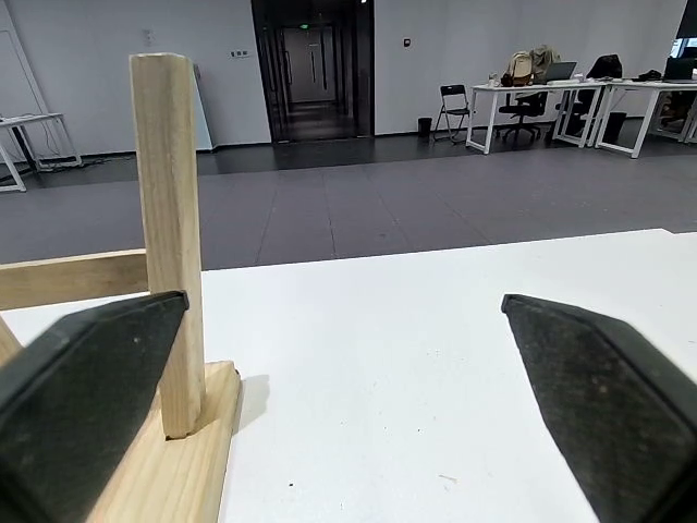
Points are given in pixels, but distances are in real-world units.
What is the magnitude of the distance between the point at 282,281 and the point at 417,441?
10.29 inches

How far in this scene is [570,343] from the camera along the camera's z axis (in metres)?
0.071

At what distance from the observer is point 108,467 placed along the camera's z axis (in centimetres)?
6.7

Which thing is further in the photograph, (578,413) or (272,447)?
(272,447)

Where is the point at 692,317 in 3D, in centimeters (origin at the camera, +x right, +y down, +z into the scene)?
(34.8, 3.7, 32.9)

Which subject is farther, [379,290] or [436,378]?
[379,290]

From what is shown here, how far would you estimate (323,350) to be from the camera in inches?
12.39

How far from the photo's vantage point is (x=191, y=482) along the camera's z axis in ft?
0.652

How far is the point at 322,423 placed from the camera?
0.249 metres

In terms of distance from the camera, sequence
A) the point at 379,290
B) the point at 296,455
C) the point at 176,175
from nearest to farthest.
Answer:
1. the point at 176,175
2. the point at 296,455
3. the point at 379,290

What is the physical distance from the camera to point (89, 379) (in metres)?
0.061

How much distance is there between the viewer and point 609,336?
2.45 inches

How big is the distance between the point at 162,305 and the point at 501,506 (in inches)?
8.62

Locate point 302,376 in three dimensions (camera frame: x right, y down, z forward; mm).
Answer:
(-39, 84, 289)

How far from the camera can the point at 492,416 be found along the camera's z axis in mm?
246

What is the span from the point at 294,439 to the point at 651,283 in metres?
0.431

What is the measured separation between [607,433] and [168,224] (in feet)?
0.644

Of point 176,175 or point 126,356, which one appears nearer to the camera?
point 126,356

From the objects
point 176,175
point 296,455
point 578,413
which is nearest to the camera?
point 578,413

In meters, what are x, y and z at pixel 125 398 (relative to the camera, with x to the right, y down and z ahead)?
(-0.048, 0.026, 0.072)

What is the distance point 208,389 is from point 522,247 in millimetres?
441

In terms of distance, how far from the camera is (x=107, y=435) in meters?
0.066

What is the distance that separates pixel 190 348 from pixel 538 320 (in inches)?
8.01
